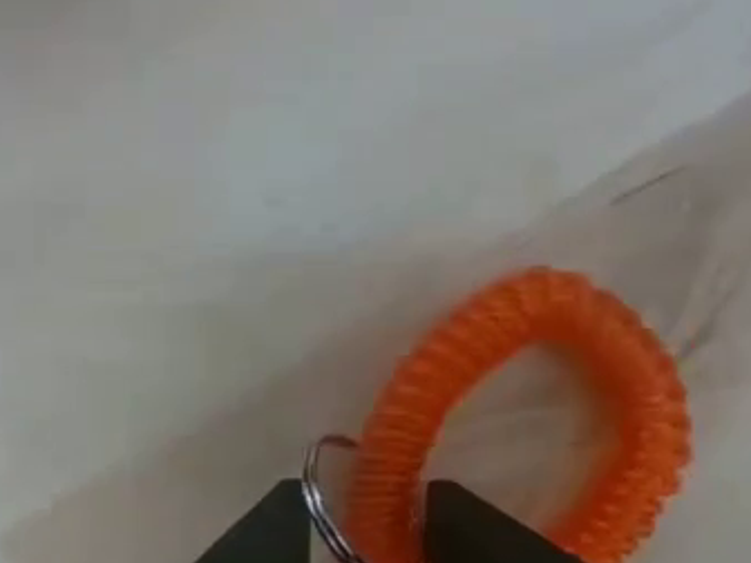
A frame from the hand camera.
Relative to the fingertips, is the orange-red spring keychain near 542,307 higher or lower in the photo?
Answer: higher
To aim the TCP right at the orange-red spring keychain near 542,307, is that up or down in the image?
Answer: up
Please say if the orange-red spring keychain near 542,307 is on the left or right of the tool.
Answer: right
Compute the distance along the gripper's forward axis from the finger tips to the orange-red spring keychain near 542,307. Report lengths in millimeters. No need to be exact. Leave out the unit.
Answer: 6
